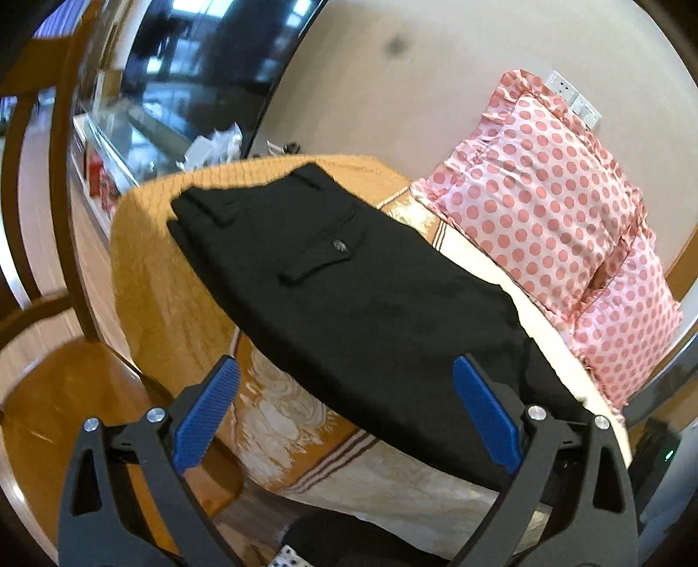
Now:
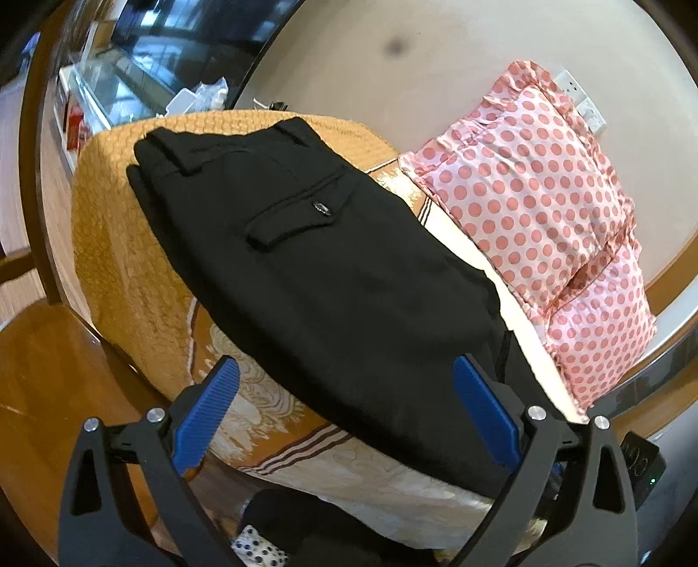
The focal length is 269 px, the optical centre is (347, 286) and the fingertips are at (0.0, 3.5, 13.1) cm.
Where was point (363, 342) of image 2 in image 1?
[383, 359]
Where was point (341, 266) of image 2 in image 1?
[360, 295]
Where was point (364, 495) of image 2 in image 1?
[396, 504]
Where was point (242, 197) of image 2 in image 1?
[270, 242]
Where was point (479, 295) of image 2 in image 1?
[497, 308]
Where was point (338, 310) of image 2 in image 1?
[359, 332]
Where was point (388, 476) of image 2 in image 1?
[415, 478]
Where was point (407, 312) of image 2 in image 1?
[425, 332]
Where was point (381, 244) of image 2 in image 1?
[395, 273]
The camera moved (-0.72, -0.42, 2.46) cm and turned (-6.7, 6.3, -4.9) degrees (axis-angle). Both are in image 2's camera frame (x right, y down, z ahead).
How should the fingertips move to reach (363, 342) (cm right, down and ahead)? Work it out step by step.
Match in image 1: (383, 359)
Lens distortion: too large to triangulate
Depth ≈ 13.9 cm
Right of the camera = (x − centre x) × depth ÷ focal length = (363 − 347) × 13.9 ÷ 269 = 0.8 cm
Down from the camera = (y − centre y) × depth ÷ focal length = (342 − 286) × 13.9 ÷ 269 = 2.9 cm
From the fingertips = (right, down, depth) − fingertips = (0.8, 2.9, 13.9) − (0.0, 3.5, 13.1) = (0.8, -0.6, 0.8) cm
Between the fingers? maybe
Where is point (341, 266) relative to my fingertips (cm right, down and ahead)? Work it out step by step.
Match in image 1: (360, 295)
Lens distortion: small
Corrected for the turn = (360, 295) rotated by (6.7, -6.3, 4.9) degrees = (331, 263)
Disparity in x = 331 − 341 = -10 px
Pixels from centre = 331 − 347 = -16 px
Depth = (focal length × move right − pixels from centre × move ahead) ÷ disparity = (269 × (-0.72) − (-16) × 2.46) ÷ (-10) = (-193.68 − (-39.36)) ÷ (-10) = -154.32 ÷ (-10) = 15.4 cm
Right of the camera = (x − centre x) × depth ÷ focal length = (341 − 347) × 15.4 ÷ 269 = -0.3 cm
Down from the camera = (y − centre y) × depth ÷ focal length = (266 − 286) × 15.4 ÷ 269 = -1.1 cm
From the fingertips = (right, down, depth) − fingertips = (-0.3, -1.1, 15.4) − (0.0, 3.5, 13.1) = (-0.3, -4.6, 2.3) cm
Between the fingers? no
